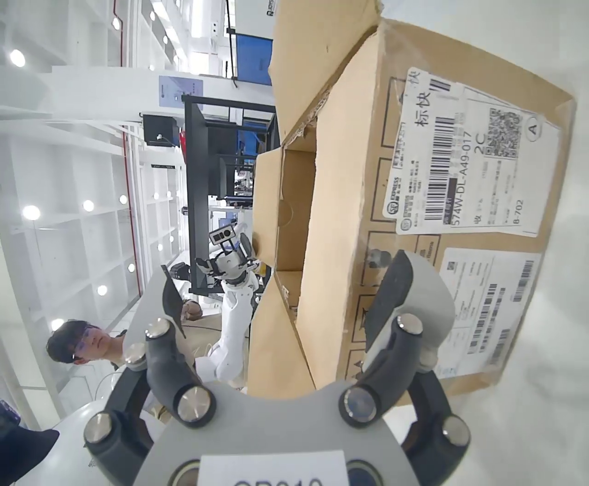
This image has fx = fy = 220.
the spot at column 142, row 153 range from camera: 4528 mm
range to the spot at column 490, row 132: 122 mm
point-to-point distance the spot at column 490, row 132–the spot at column 129, row 30: 5626 mm
camera-to-spot at column 447, row 20 distance: 217 mm
the spot at column 459, row 72 depth from viewpoint: 112 mm
the spot at column 76, row 222 camera range: 3777 mm
the spot at column 342, row 427 camera range: 54 mm
range to the spot at column 129, row 30: 3413 mm
